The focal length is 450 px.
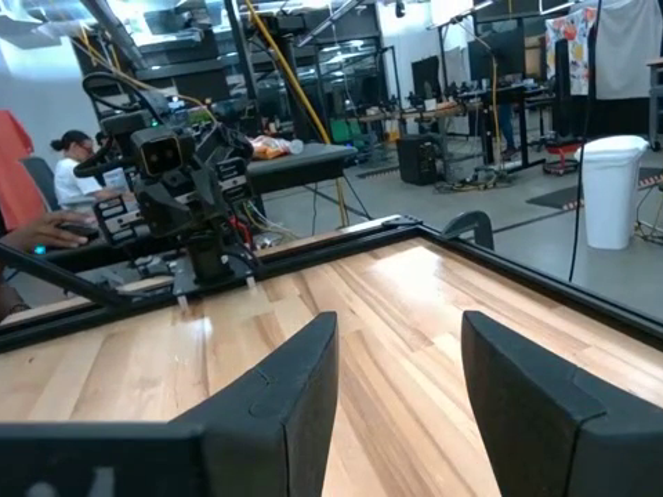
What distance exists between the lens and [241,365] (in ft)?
1.660

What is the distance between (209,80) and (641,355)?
443.5cm

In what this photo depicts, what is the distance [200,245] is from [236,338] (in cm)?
20.3

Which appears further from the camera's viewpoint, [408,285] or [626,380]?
[408,285]

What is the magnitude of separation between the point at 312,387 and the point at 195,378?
465 millimetres

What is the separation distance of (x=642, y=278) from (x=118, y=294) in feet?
7.661

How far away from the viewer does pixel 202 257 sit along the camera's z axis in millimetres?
717

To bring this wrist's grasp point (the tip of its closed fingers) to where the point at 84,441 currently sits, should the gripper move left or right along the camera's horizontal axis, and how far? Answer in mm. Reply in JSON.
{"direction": "left", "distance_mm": 38}

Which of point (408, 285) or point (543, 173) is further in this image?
point (543, 173)

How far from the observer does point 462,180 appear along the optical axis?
436.5cm

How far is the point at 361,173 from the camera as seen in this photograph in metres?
5.221

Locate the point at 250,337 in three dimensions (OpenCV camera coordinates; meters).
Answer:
(-0.099, 0.111, 0.563)

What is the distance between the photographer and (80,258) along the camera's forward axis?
34.71 inches

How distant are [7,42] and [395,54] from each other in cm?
381.6

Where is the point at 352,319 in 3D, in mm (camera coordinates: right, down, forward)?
(28, 88, 554)

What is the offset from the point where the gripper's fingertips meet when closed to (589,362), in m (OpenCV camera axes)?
(0.213, 0.084, 0.276)

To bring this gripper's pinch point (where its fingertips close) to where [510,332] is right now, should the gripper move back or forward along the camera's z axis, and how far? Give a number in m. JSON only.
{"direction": "back", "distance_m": 0.019}

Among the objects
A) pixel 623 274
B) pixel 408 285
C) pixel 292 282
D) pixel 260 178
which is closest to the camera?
pixel 408 285

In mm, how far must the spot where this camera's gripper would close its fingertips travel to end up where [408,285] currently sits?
520

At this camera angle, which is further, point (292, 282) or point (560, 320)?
point (292, 282)

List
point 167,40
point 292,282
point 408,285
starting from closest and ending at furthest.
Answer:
point 408,285
point 292,282
point 167,40

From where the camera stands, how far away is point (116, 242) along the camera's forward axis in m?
0.538

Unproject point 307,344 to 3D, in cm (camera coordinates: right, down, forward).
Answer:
(-0.4, 1.8, 8.5)

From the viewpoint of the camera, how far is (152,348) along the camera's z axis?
59.0 cm

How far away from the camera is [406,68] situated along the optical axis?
4812 mm

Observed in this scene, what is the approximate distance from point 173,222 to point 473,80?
3996mm

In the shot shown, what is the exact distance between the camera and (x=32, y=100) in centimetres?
465.3
